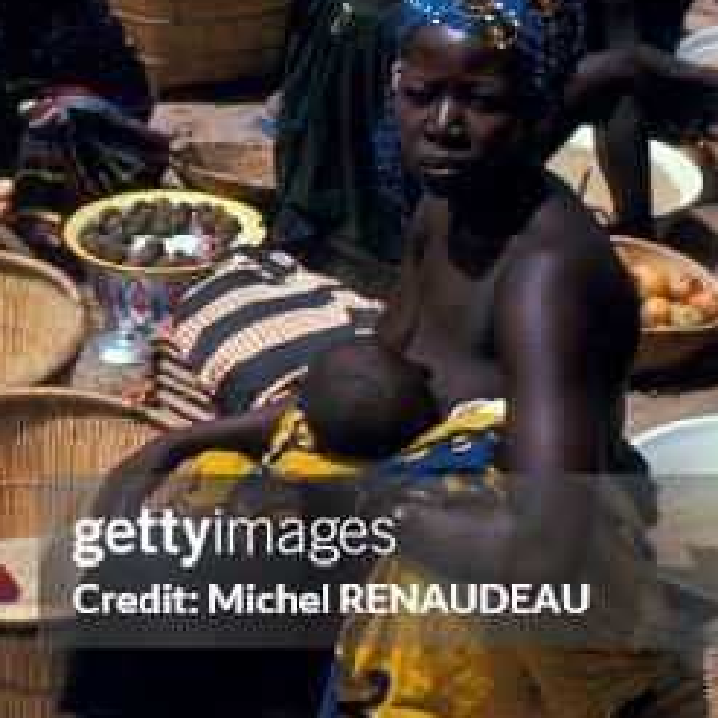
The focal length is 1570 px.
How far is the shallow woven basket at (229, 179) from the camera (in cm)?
473.8
